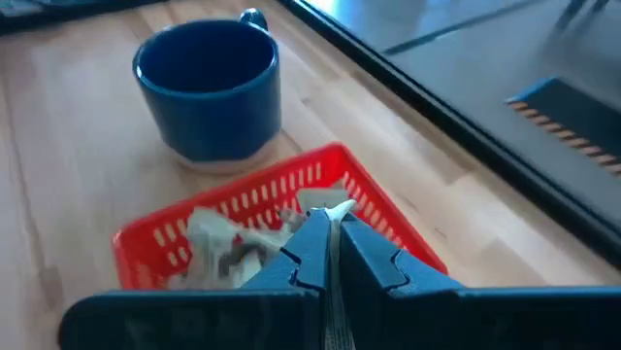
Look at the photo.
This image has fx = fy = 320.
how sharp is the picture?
Soft and a bit blurry

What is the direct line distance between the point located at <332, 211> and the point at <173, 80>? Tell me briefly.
About 21.9 cm apart.

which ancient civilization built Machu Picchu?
The Inca built Machu Picchu in the 15th century.

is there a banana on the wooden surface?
No, no banana in view.

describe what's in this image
A dark blue mug stands on a light wooden surface next to a red slotted basket holding some pale items, with dark gripper jaws in the foreground.

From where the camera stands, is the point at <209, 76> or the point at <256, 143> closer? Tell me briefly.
That would be the point at <256, 143>.

